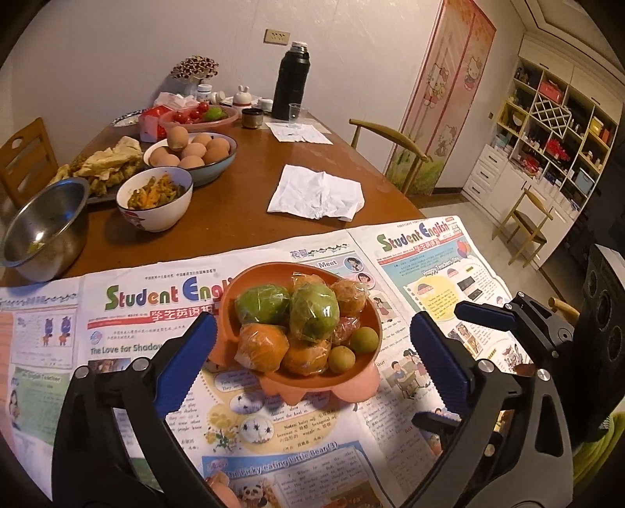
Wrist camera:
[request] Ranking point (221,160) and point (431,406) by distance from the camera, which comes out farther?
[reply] point (221,160)
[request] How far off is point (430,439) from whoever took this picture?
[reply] 16.3 cm
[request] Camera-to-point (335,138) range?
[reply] 70.5 cm
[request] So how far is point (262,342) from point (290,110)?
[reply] 70.8 cm
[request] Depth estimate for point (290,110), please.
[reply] 66.0 cm
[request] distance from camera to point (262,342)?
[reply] 16.2 cm
